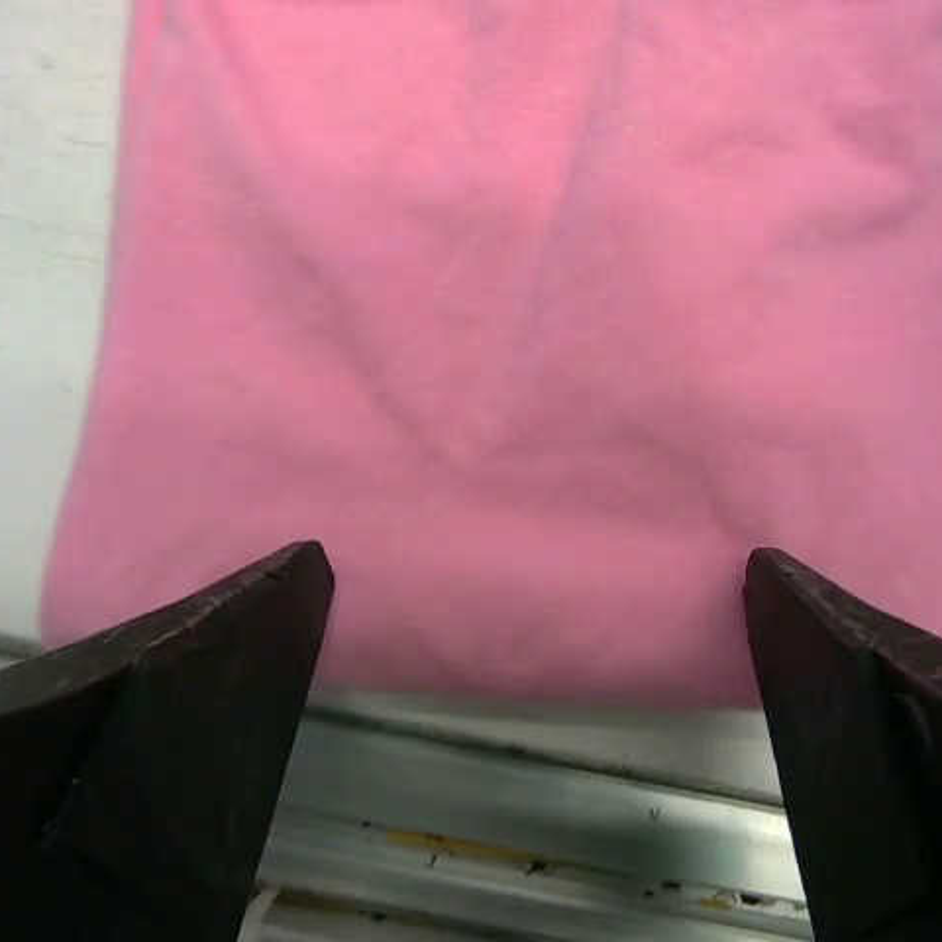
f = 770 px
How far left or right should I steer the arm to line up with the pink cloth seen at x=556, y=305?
0.4 centimetres to the right.
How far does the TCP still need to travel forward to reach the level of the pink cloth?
The pink cloth: 4.9 centimetres.
